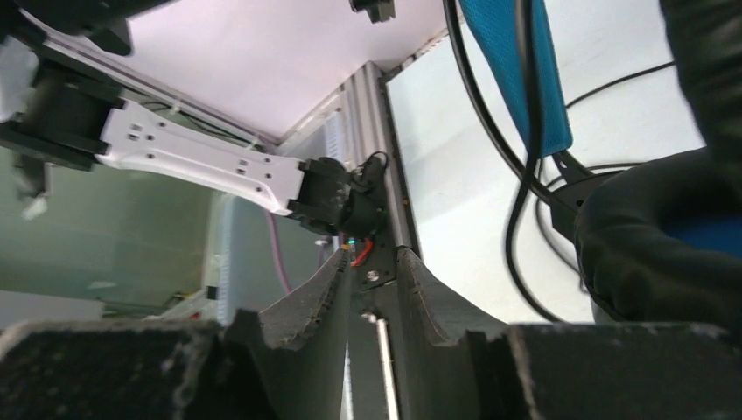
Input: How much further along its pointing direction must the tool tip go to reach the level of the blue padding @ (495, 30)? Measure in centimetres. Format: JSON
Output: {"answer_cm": 9.1}
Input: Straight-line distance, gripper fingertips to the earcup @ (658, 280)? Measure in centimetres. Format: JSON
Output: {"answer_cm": 9.1}
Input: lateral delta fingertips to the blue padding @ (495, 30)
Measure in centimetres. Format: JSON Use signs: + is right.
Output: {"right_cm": 5.6}
